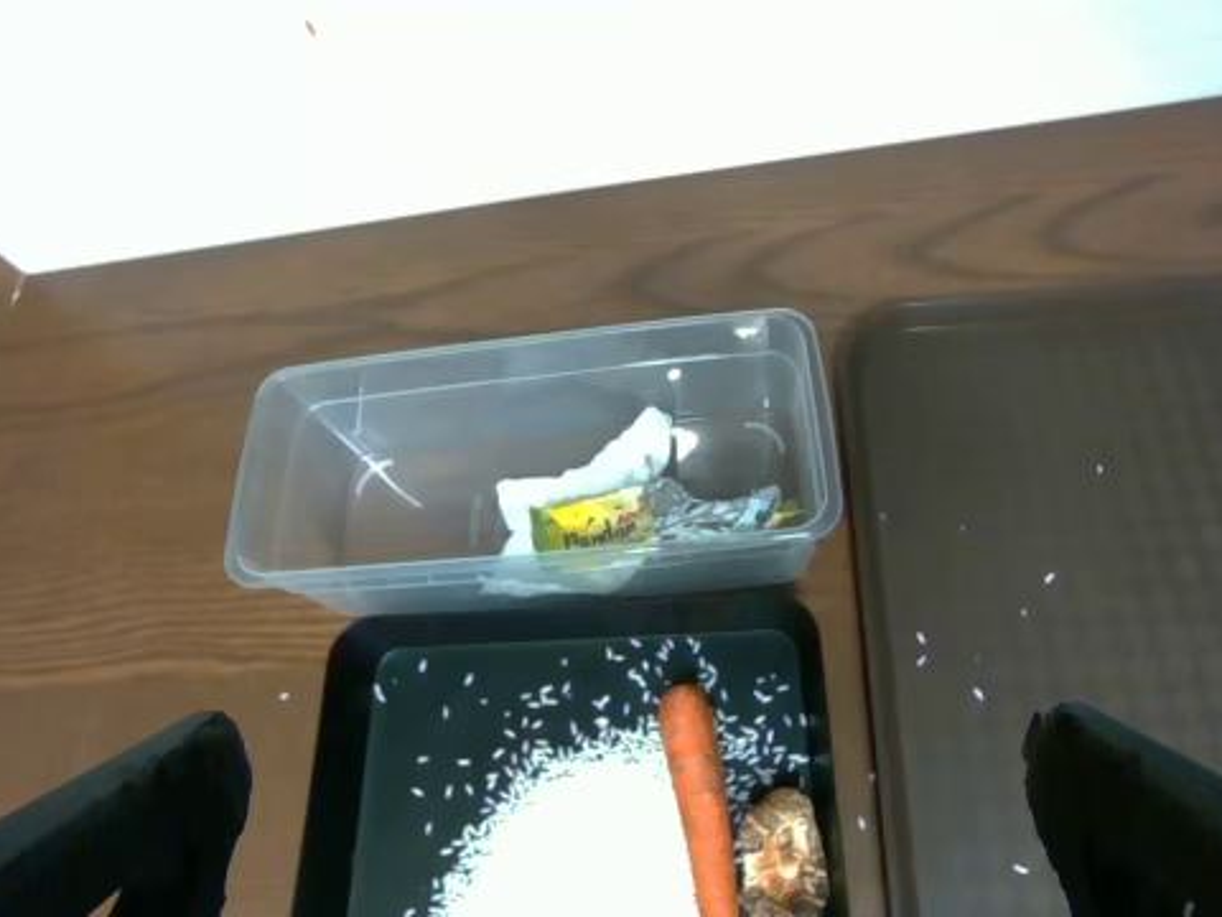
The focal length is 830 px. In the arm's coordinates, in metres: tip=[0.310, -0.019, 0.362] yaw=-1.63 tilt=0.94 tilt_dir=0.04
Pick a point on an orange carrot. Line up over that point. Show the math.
Orange carrot: pixel (686, 709)
Spot straight below the gripper: (728, 855)
Error right in the image ≈ -0.019 m
Error up in the image ≈ 0.068 m
Image right, in the arm's axes = (cos(yaw), sin(yaw)) = (cos(-1.63), sin(-1.63)) = (-0.059, -0.998)
Image up, in the arm's axes = (-sin(yaw), cos(yaw)) = (0.998, -0.059)
Move = error right × image right + error up × image up = -0.019 × (-0.059, -0.998) + 0.068 × (0.998, -0.059) = (0.069, 0.015) m
Target = tip + move = (0.310, -0.019) + (0.069, 0.015) = (0.379, -0.004) m
Distance to move = √(0.069² + 0.015²) = 0.071 m
Lined up before the move (within 0.02 m)? 0.071 ≥ 0.02, so no
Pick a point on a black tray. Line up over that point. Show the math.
Black tray: pixel (752, 625)
Spot straight below the gripper: (728, 855)
Error right in the image ≈ 0.018 m
Error up in the image ≈ 0.117 m
Image right, in the arm's axes = (cos(yaw), sin(yaw)) = (cos(-1.63), sin(-1.63)) = (-0.059, -0.998)
Image up, in the arm's axes = (-sin(yaw), cos(yaw)) = (0.998, -0.059)
Move = error right × image right + error up × image up = 0.018 × (-0.059, -0.998) + 0.117 × (0.998, -0.059) = (0.116, -0.025) m
Target = tip + move = (0.310, -0.019) + (0.116, -0.025) = (0.426, -0.044) m
Distance to move = √(0.116² + (-0.025)²) = 0.119 m
Lined up before the move (within 0.02 m)? 0.119 ≥ 0.02, so no
